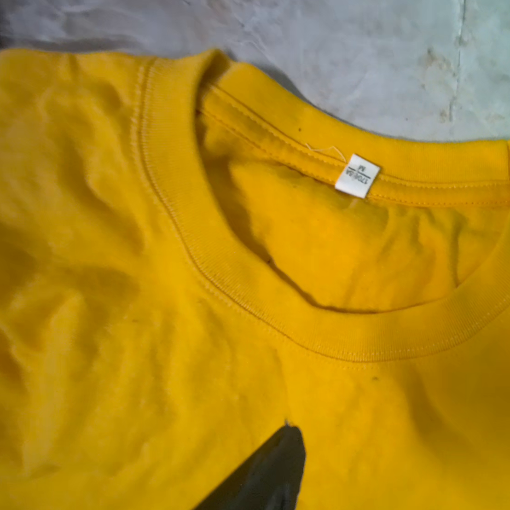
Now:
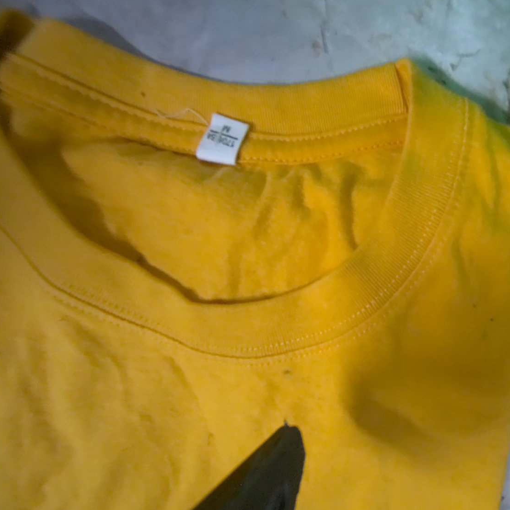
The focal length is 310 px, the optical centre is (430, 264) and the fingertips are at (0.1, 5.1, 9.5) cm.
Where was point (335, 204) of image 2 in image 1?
[447, 246]
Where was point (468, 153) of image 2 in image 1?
out of view
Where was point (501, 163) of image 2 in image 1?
out of view
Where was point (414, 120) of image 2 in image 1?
out of view
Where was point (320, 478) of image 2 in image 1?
[386, 478]
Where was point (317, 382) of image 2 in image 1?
[399, 392]
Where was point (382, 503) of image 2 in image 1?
out of view
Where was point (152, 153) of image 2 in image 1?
[299, 178]
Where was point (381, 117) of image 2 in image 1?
[488, 180]
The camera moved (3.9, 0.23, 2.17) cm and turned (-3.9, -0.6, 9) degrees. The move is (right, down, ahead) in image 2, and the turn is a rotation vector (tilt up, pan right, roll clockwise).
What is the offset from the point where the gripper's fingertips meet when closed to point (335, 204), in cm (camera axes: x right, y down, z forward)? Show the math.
In image 1: (447, 246)
Lens distortion: small
With the camera's turn undone = (447, 246) rotated by (3.9, 0.6, -9) degrees = (446, 222)
Disparity in x = 446 - 335 = 111 px
Pixels from centre = 446 - 430 = 16 px
Depth = (focal length × move right - pixels from centre × move ahead) / disparity = (310 × 3.9 - 16 × 2.17) / 111 = (1209 - 34.72) / 111 = 1174.28 / 111 = 10.6 cm
Right of the camera ≈ -3.3 cm
Down from the camera ≈ -1.9 cm
Offset = (right, down, depth) - fingertips = (-3.3, -1.9, 10.6) - (0.1, 5.1, 9.5) = (-3.4, -7.0, 1.1) cm
Would the fingertips close on that exact spot? no
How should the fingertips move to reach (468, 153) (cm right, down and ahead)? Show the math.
In image 1: out of view, so can't triangulate
Depth by eye ≈ 10.5 cm
Right of the camera ≈ 1.3 cm
Down from the camera ≈ -3.5 cm
Offset = (right, down, depth) - fingertips = (1.3, -3.5, 10.5) - (0.1, 5.1, 9.5) = (1.2, -8.6, 1.0) cm
Would the fingertips close on that exact spot? no
